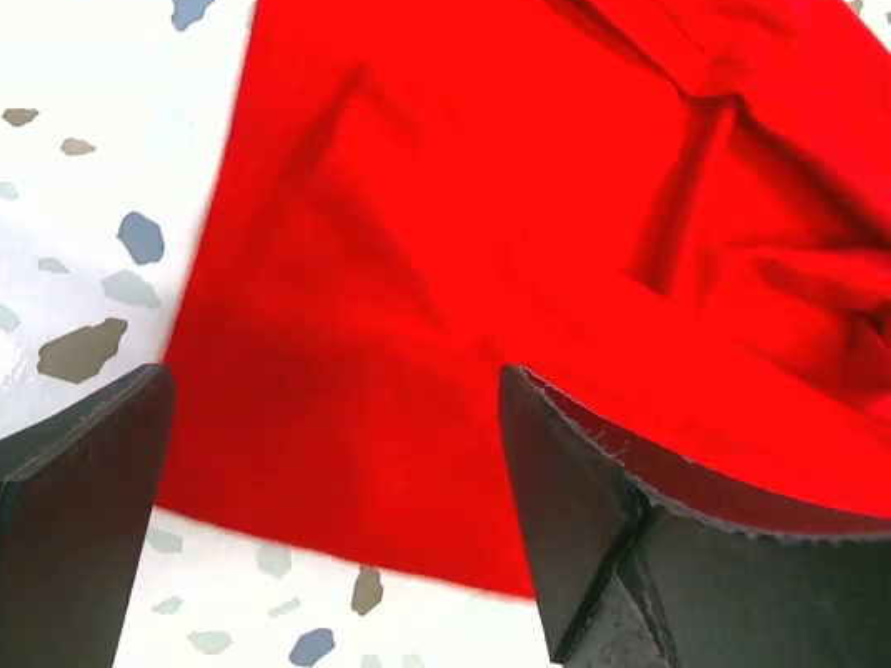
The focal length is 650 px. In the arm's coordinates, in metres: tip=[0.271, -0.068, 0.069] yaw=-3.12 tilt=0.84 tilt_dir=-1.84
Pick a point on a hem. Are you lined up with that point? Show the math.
Hem: at (337, 548)
Going straight down, the gripper lands at: (285, 343)
Gap right in the image ≈ 0.017 m
Gap up in the image ≈ -0.068 m
Image right, in the arm's axes = (cos(yaw), sin(yaw)) = (cos(-3.12), sin(-3.12)) = (-1.000, -0.022)
Image up, in the arm's axes = (-sin(yaw), cos(yaw)) = (0.022, -1.000)
Move = gap right × image right + gap up × image up = 0.017 × (-1.000, -0.022) + (-0.068) × (0.022, -1.000) = (-0.018, 0.068) m
Goal = tip + move = (0.271, -0.068) + (-0.018, 0.068) = (0.253, 0.000) m
Distance to move = √((-0.018)² + 0.068²) = 0.070 m
Lined up (within 0.02 m)? 0.070 ≥ 0.02, so no
